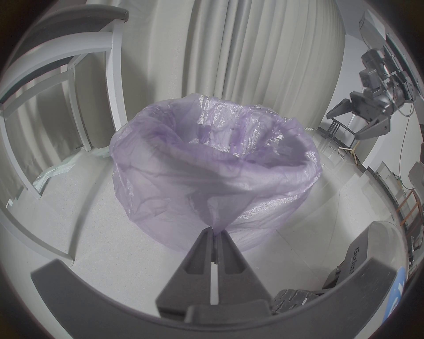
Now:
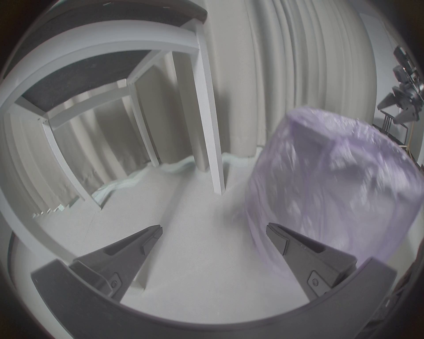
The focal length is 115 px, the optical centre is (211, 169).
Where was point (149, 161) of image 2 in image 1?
[82, 145]
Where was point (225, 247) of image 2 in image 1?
[132, 221]
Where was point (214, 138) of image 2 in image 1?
[122, 125]
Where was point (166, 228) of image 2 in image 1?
[89, 207]
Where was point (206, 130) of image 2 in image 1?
[115, 117]
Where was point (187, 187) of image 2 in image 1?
[110, 170]
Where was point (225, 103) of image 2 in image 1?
[151, 90]
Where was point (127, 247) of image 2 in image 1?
on the gripper
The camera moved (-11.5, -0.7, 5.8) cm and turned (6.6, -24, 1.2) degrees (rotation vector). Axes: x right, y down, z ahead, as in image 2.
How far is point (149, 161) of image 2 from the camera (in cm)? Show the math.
Same point in image 1: (82, 145)
Lens distortion: too large to triangulate
Depth by eye ~ 55.5 cm
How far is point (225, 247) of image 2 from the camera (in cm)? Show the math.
Same point in image 1: (132, 221)
Lens distortion: too large to triangulate
Depth by eye ~ 21.6 cm
